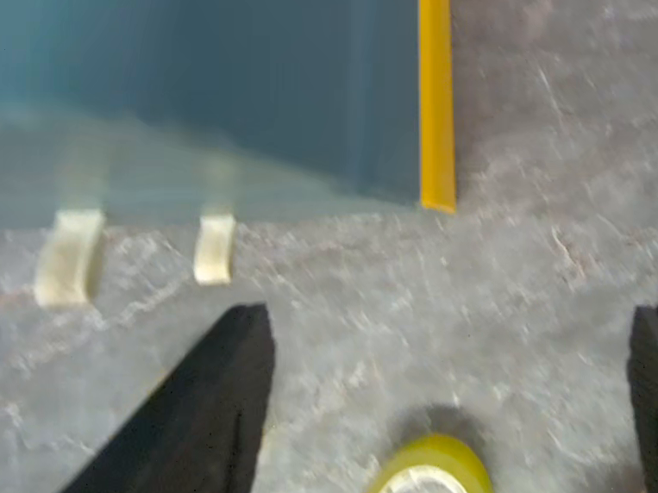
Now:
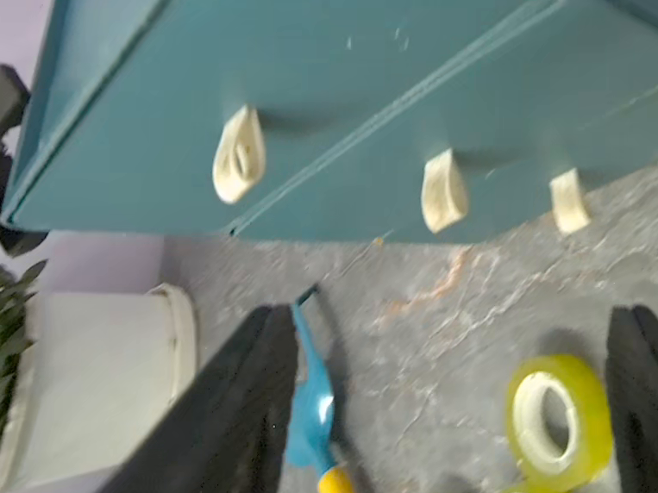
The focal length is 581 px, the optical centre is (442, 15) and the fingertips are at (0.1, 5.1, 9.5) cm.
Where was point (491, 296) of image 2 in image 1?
[135, 289]
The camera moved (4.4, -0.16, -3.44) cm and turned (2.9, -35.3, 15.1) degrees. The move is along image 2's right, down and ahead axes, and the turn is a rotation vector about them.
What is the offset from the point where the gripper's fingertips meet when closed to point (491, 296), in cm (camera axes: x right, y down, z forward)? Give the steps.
Match in image 1: (135, 289)
Lens distortion: small
With the camera's turn undone = (135, 289) rotated by (-2.9, 35.3, -15.1) degrees = (591, 324)
Parallax in x = 591 - 491 = 100 px
Pixels from centre = 591 - 442 = 149 px
Depth = (focal length * move right - pixels from centre * move ahead) / parallax = (581 * 4.4 - 149 * (-3.44)) / 100 = (2556.4 - (-512.56)) / 100 = 3068.96 / 100 = 30.7 cm
Right of the camera ≈ 2.6 cm
Down from the camera ≈ 13.9 cm
From the fingertips = (right, down, depth) - fingertips = (2.6, 13.9, 30.7) - (0.1, 5.1, 9.5) = (2.5, 8.8, 21.2) cm
Would the fingertips close on that exact spot? no
